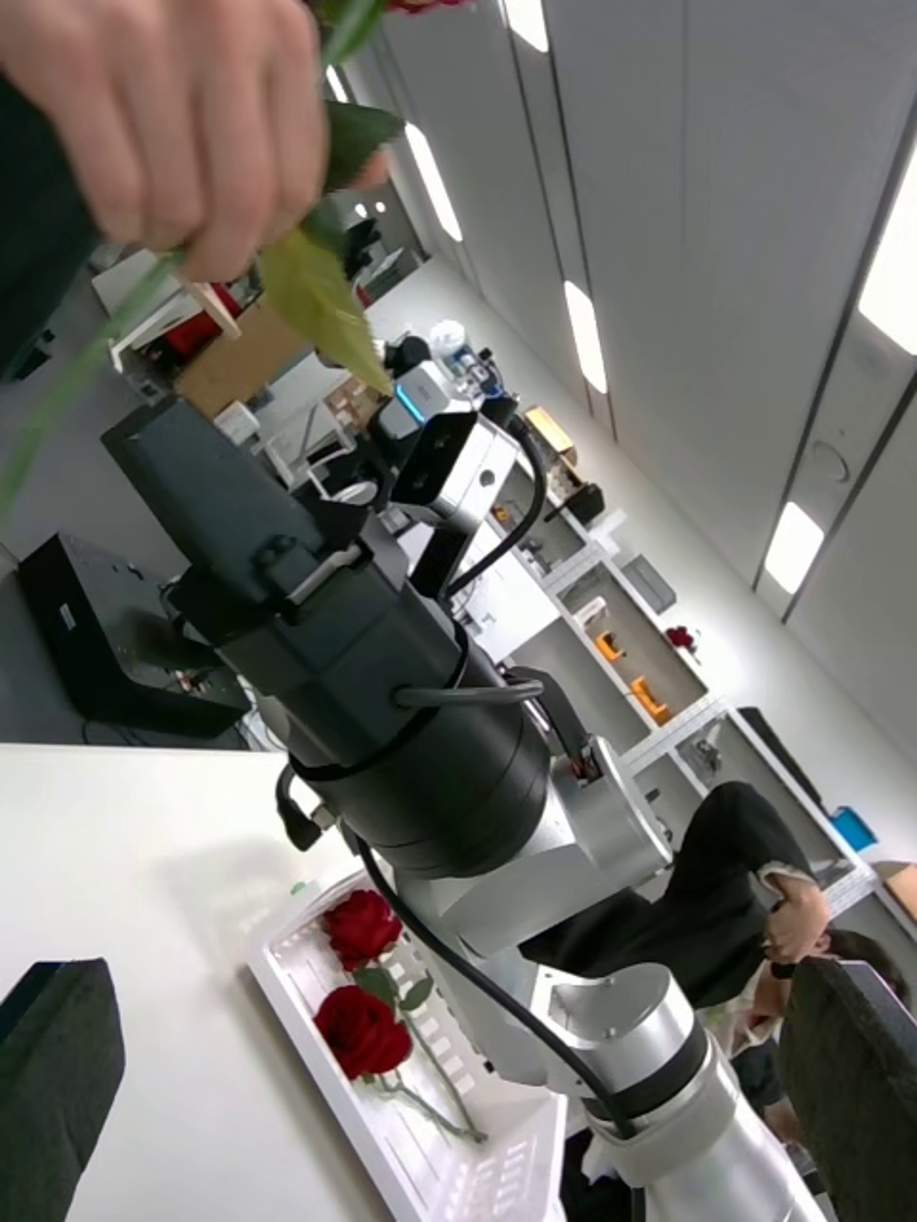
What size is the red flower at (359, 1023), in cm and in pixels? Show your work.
Real size ≈ 8.7 cm
Edges: (339, 990), (388, 1072)
Size in pixels = √((388 - 339)² + (1072 - 990)²) = 96 px
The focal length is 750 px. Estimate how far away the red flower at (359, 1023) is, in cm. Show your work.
Distance = focal length × real size / size in pixels = 750 × 8.7 / 96 = 68.0 cm
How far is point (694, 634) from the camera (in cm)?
536.9
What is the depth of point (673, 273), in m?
3.63
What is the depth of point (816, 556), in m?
4.25
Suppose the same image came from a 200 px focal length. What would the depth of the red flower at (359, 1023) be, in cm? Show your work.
Distance = focal length × real size / size in pixels = 200 × 8.7 / 96 = 18.1 cm
